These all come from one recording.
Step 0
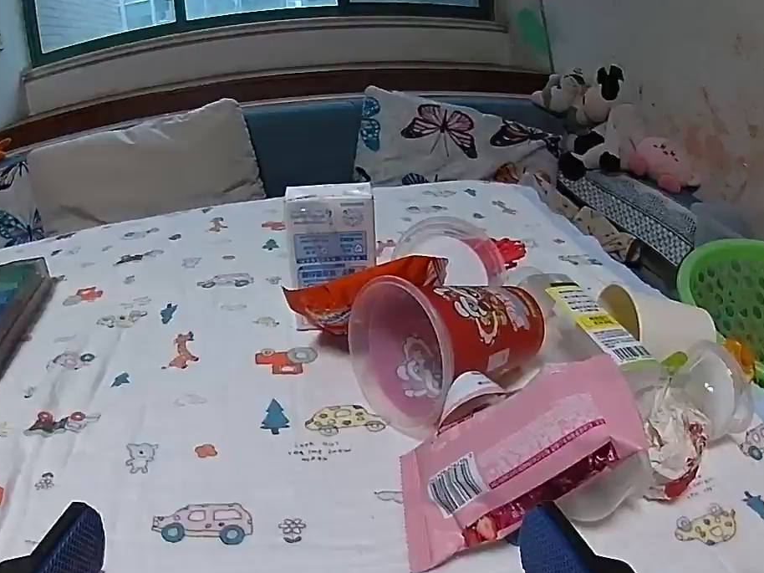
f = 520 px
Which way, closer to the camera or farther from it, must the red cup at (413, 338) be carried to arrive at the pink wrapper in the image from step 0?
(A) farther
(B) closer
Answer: (B)
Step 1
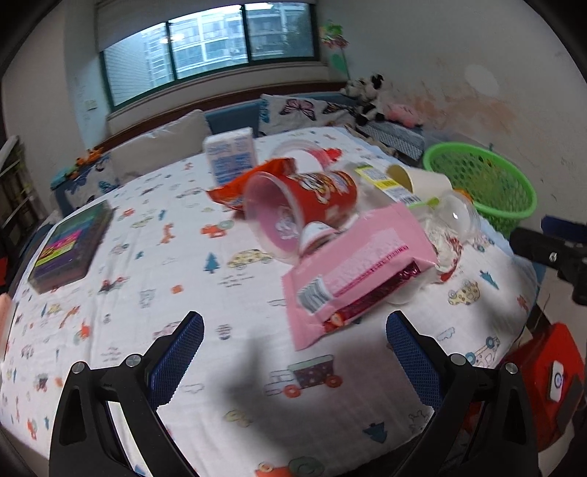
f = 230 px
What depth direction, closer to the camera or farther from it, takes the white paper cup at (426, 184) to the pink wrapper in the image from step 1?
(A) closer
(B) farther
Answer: (A)
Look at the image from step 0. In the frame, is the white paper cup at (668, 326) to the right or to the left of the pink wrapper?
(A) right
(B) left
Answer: (A)
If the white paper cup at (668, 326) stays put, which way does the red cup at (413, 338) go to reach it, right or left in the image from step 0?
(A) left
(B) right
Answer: (B)
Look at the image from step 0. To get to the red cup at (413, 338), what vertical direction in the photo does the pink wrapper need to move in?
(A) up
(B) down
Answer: (A)
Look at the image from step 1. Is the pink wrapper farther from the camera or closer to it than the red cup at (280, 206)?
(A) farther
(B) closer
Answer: (B)
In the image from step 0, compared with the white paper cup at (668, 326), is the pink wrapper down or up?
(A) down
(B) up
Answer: (A)
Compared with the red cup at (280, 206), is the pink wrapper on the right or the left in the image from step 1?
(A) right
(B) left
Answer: (A)
